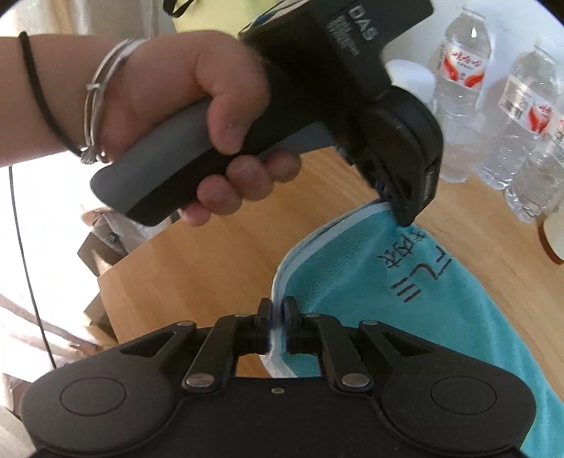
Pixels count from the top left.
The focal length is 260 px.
Query: What's the distance from my viewpoint to pixel (299, 229)? (in mm)
Result: 280 millimeters, roughly.
Query: What distance separates pixel (144, 257) from pixel (299, 229)? (in mm)
Result: Roughly 177 millimeters in a straight line.
Query: Camera-to-pixel (485, 272) range? (in mm)
Result: About 237 millimeters.
Query: pixel (131, 273) further than 500 millimeters from cam
Result: nope
Query: In this picture, how far from the camera is pixel (478, 185)? (in mm)
Result: Maybe 304 millimeters.
